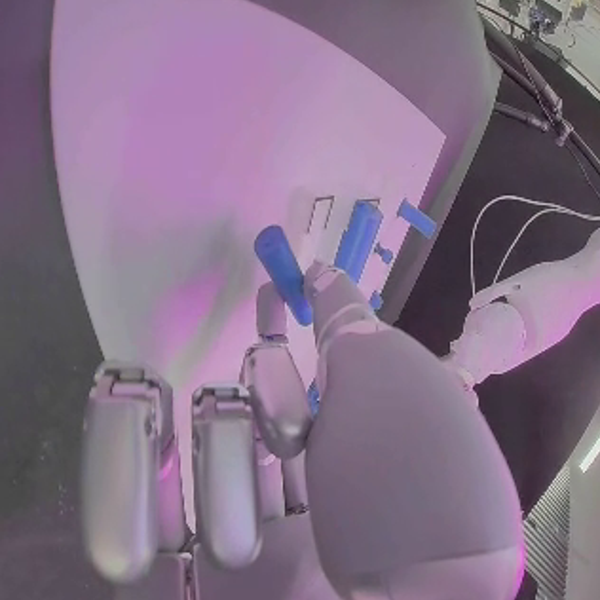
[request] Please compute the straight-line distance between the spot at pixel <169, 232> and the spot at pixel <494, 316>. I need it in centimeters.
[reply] around 38.0 centimeters
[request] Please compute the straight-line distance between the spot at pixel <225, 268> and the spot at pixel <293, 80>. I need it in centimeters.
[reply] around 7.8 centimeters
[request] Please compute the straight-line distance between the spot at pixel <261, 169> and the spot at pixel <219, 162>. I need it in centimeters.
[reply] around 2.3 centimeters
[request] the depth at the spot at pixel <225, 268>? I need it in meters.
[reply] around 0.127 meters
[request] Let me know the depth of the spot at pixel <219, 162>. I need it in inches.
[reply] around 3.9 inches
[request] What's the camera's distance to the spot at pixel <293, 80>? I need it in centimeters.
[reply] around 10.4 centimeters
